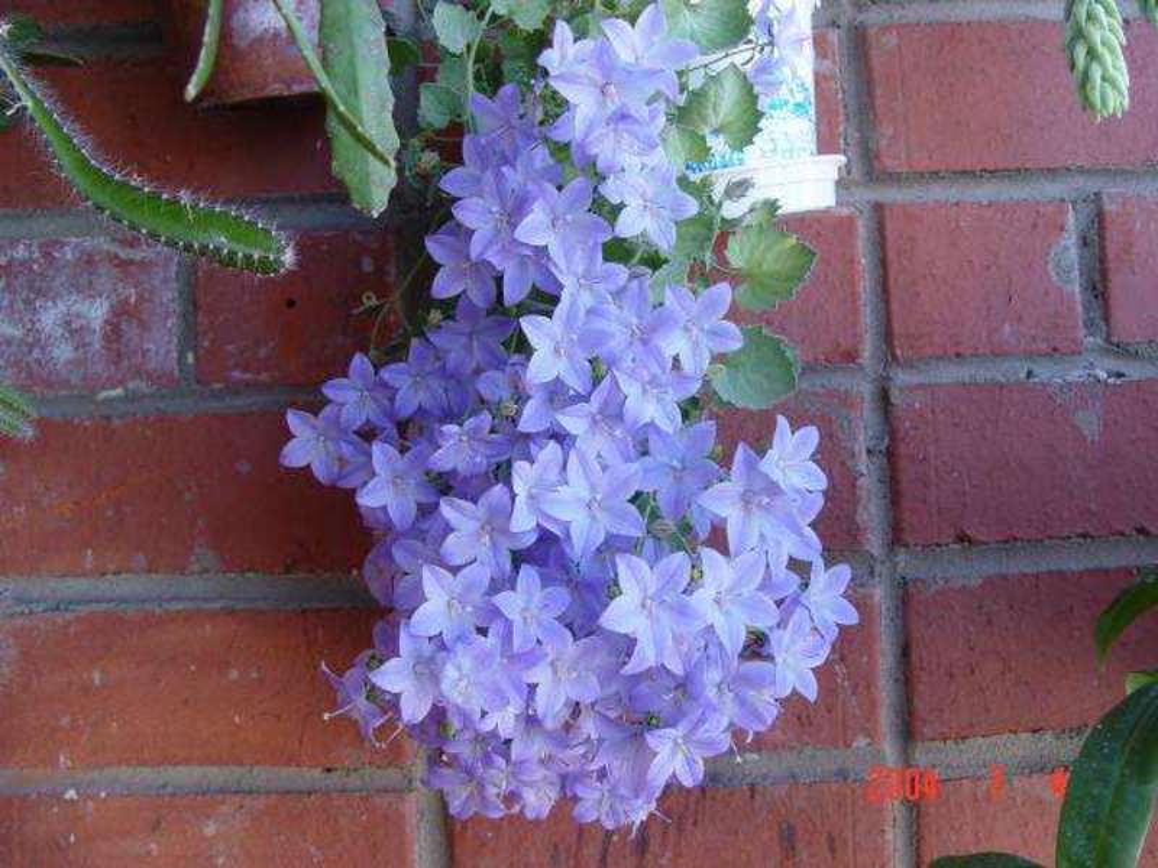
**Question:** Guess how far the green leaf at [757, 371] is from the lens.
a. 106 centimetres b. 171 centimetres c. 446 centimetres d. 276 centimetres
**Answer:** a.

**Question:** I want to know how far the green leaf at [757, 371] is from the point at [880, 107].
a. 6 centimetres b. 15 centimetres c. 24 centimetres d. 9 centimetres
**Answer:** c.

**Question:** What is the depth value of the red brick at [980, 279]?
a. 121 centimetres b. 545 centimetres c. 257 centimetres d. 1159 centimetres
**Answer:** a.

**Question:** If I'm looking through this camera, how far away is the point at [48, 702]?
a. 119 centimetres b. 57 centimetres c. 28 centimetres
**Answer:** a.

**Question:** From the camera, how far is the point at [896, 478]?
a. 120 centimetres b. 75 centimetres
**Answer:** a.

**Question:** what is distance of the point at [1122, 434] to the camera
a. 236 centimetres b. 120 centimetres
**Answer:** b.

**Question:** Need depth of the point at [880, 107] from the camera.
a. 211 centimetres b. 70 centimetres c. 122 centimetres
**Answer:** c.

